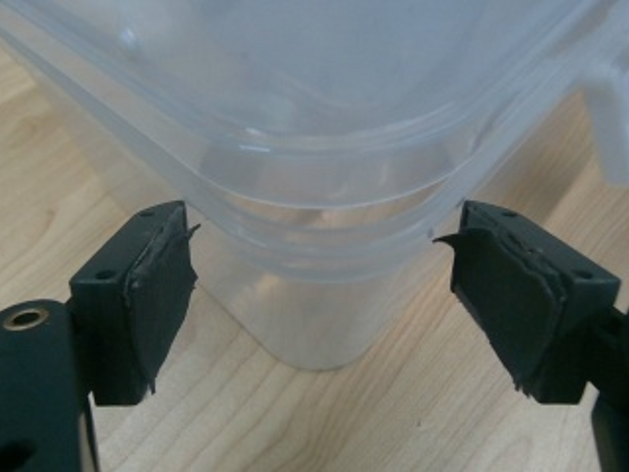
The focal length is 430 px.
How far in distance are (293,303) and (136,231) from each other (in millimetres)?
107

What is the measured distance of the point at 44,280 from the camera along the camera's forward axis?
192mm

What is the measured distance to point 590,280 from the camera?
0.237 feet

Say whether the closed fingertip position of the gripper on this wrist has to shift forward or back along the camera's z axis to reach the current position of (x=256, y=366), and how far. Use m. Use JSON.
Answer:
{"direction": "forward", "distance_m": 0.060}

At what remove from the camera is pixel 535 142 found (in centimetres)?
24.1

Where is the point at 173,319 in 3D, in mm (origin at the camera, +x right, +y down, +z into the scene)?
(-31, 19, 93)

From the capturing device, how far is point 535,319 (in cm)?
7.9

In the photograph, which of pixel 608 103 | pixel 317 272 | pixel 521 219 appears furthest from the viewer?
pixel 317 272

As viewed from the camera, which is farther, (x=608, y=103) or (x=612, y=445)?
(x=608, y=103)

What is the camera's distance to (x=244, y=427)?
0.523 feet

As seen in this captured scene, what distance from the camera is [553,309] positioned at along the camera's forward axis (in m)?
0.07

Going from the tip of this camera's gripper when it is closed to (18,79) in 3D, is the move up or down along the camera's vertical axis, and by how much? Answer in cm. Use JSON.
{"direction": "up", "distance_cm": 10.6}

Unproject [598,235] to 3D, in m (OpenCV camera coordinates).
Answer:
(0.134, 0.000, 0.208)

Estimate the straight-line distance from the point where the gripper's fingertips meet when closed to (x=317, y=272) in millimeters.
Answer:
83

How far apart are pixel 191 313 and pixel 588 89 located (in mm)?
170

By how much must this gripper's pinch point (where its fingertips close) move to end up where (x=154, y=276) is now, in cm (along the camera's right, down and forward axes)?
(-3.5, 0.6, -3.1)

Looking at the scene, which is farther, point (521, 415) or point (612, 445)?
point (521, 415)

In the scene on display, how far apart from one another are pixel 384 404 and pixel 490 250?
3.76 inches

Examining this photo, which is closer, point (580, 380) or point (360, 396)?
point (580, 380)

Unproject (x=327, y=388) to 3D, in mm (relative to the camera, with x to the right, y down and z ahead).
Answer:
(5, 60, 168)

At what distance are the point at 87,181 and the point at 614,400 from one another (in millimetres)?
236

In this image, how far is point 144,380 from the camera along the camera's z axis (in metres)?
0.08

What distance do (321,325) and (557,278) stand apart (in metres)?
0.12

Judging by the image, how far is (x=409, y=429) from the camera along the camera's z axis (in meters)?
0.16

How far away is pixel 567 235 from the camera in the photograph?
207 mm

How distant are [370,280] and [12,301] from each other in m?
0.16

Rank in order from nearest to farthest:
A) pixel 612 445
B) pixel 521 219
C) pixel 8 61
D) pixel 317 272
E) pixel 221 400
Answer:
1. pixel 612 445
2. pixel 521 219
3. pixel 221 400
4. pixel 317 272
5. pixel 8 61
